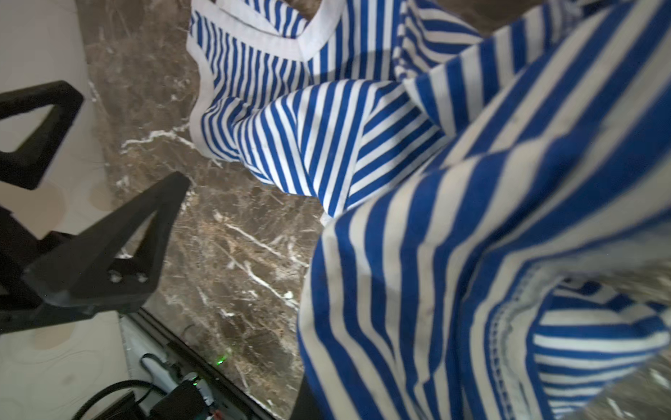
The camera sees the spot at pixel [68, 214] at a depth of 422 millimetres.
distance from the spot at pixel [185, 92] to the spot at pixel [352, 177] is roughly 236 millimetres
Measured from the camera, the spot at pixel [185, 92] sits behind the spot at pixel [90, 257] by 145 millimetres.
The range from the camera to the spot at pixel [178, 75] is 261 millimetres.
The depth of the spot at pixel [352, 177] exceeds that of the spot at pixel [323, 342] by 68 millimetres.
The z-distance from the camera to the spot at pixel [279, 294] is 257 millimetres.
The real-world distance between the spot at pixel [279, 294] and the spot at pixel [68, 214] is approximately 449 millimetres.
